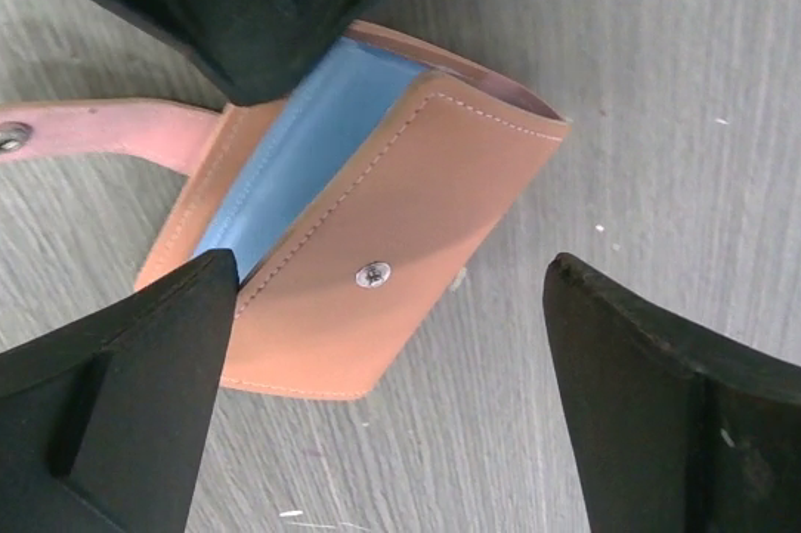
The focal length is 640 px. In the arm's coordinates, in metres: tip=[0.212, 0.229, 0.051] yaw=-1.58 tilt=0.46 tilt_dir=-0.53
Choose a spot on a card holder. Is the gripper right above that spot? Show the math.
Card holder: pixel (365, 259)
Spot straight below the gripper: (383, 259)
Error right in the image ≈ -0.004 m
Error up in the image ≈ 0.001 m
Image right, in the arm's axes = (cos(yaw), sin(yaw)) = (cos(-1.58), sin(-1.58)) = (-0.009, -1.000)
Image up, in the arm's axes = (-sin(yaw), cos(yaw)) = (1.000, -0.009)
Move = error right × image right + error up × image up = -0.004 × (-0.009, -1.000) + 0.001 × (1.000, -0.009) = (0.001, 0.004) m
New position = tip + move = (0.212, 0.229) + (0.001, 0.004) = (0.213, 0.233) m
Length of the move = √(0.001² + 0.004²) = 0.004 m
Lined up (within 0.02 m)? 0.004 < 0.02, so yes
